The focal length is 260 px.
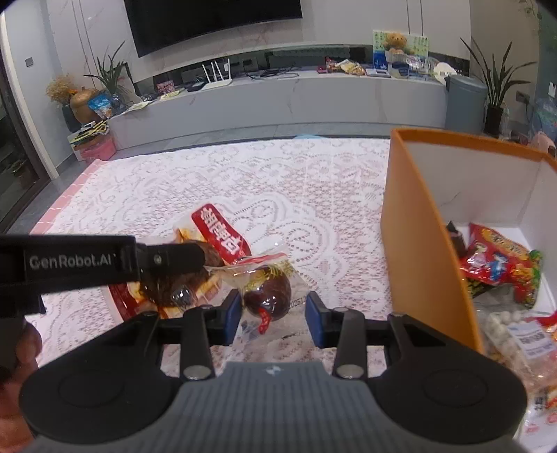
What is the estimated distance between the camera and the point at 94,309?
247mm

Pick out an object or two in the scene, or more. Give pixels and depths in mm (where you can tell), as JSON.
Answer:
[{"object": "clear-wrapped dark snack", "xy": [267, 291]}, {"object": "orange box", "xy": [404, 244], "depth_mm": 175}]

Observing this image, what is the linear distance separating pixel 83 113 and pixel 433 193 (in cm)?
242.0

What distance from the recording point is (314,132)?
1391 millimetres

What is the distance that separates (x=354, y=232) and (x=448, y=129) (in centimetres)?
147.1

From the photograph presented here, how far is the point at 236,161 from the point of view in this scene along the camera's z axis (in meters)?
0.43

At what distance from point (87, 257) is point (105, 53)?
235.0 cm

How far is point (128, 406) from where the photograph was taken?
0.124 ft

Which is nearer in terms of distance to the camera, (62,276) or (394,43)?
(62,276)

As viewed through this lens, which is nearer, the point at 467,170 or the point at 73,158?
the point at 467,170

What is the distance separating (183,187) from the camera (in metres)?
0.40

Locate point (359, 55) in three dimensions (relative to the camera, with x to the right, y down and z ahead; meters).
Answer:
(0.553, -1.168, 1.349)

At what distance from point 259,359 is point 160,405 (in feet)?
0.55

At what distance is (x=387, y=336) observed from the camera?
3.24 inches

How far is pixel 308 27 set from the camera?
48.67 inches

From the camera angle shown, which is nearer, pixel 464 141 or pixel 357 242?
pixel 464 141

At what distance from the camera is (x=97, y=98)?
1.55m

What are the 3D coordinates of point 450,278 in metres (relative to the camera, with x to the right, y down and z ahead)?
(0.079, 0.019, 0.097)
